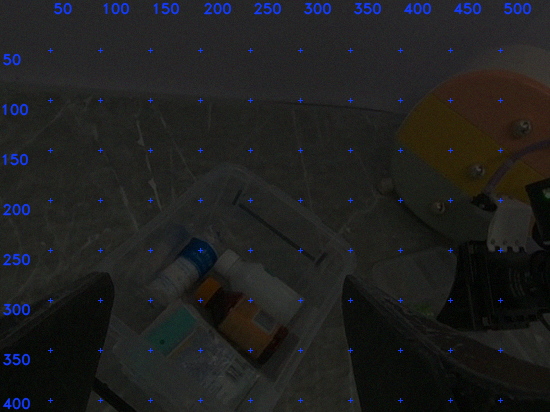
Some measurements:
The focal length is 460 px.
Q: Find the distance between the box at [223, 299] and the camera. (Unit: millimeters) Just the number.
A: 453
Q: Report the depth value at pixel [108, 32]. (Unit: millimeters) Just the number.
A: 595
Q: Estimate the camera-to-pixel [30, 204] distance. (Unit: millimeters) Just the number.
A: 475
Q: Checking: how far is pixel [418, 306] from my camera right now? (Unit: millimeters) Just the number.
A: 599
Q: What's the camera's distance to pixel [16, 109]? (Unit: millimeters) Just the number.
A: 553
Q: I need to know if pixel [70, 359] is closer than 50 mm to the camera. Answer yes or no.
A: no
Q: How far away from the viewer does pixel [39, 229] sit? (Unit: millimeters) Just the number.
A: 460
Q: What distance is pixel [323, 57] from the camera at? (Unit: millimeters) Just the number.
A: 763
